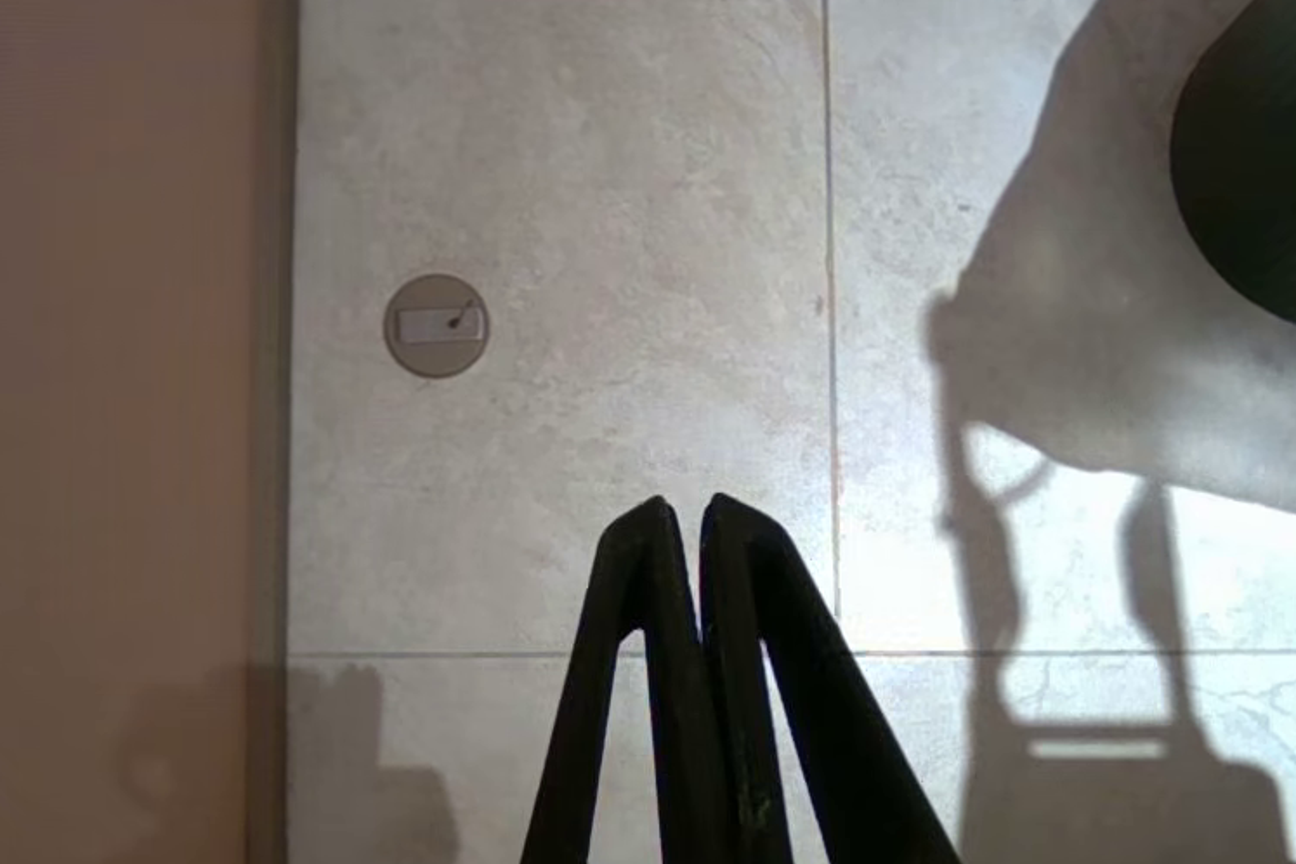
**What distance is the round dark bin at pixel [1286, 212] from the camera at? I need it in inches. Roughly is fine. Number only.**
22

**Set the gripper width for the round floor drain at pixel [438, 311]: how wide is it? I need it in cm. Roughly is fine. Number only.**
6

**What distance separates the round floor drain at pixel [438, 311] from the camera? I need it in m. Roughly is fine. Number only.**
0.63

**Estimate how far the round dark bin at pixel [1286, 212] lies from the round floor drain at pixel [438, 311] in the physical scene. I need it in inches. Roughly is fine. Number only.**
17

